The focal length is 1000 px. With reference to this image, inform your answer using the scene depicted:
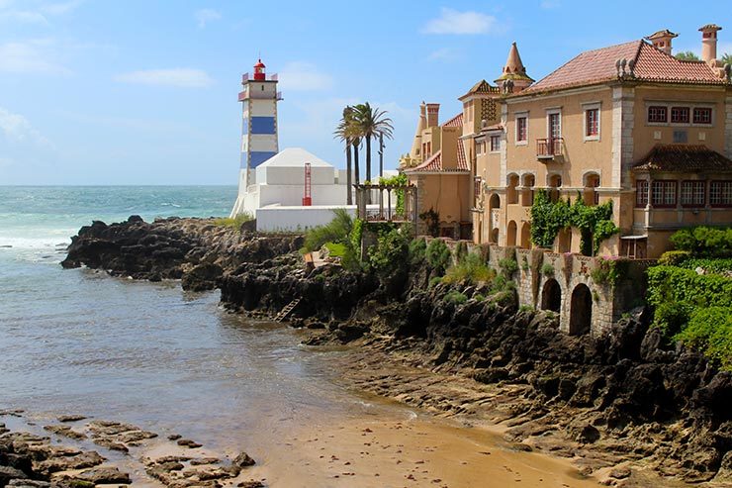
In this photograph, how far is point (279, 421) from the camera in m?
31.7

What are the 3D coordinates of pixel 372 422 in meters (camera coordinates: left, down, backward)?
(-0.20, 5.58, -31.19)

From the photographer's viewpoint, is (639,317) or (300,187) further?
(300,187)

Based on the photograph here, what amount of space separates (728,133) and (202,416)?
73.5 feet

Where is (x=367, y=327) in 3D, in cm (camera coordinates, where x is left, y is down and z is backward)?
(-6, 362, -4341)

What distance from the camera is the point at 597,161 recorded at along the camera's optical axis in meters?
38.2

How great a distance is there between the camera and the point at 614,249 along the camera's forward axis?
37.3 m

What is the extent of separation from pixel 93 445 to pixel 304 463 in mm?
6346

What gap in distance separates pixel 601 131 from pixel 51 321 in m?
29.3

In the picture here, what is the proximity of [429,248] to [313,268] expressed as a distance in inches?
287

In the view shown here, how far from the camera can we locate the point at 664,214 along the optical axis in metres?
36.6

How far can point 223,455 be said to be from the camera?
28.1 meters

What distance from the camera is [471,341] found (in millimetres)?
37625

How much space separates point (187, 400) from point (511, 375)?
11210 mm

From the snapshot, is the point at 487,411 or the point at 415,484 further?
the point at 487,411

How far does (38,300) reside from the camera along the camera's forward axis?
5841 centimetres

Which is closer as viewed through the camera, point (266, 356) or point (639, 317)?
point (639, 317)

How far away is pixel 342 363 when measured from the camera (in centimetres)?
3916

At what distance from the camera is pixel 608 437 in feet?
92.4

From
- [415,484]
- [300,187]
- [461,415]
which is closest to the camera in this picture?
[415,484]

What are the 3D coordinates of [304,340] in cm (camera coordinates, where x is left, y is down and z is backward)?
(272, 422, -4381)

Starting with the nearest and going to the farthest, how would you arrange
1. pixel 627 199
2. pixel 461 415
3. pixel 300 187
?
pixel 461 415 → pixel 627 199 → pixel 300 187

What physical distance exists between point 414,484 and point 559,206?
1779cm
